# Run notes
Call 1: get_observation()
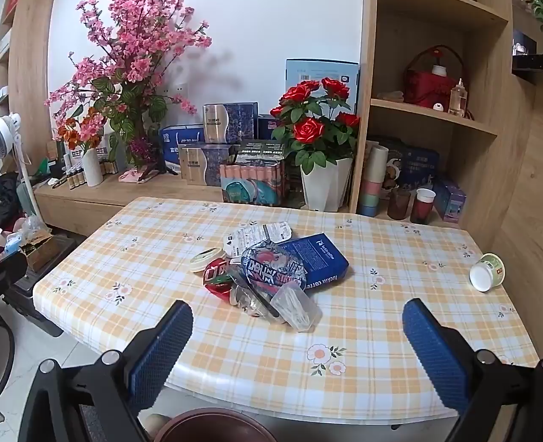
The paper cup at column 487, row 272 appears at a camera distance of 43.3cm.
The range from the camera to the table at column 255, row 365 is 36.6cm.
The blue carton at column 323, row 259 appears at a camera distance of 53.0cm.
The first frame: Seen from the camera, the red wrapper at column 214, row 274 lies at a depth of 49.6cm.
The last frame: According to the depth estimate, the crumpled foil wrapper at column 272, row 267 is 46.4cm from the camera.
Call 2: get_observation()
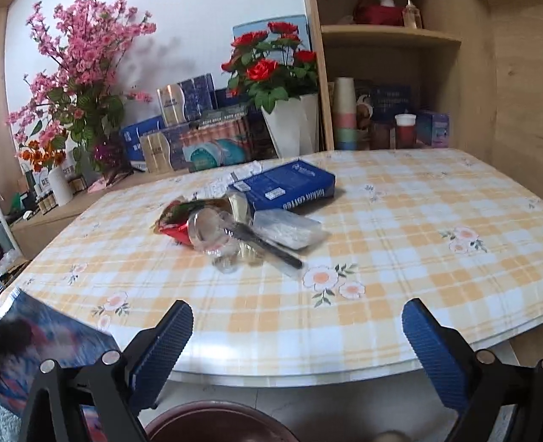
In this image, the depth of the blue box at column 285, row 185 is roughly 42.2cm.
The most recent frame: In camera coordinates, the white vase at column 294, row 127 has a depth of 69.3cm.
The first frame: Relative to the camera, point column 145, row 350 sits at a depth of 7.4cm.
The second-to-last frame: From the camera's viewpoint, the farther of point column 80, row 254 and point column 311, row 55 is point column 311, row 55.
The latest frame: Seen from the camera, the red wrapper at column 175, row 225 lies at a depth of 35.0cm.
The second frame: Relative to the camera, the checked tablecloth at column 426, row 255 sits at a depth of 27.0cm.
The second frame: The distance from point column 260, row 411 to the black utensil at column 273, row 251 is 22.3cm.
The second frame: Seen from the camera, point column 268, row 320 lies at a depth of 23.8cm.
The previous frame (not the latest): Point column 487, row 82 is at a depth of 53.0cm.
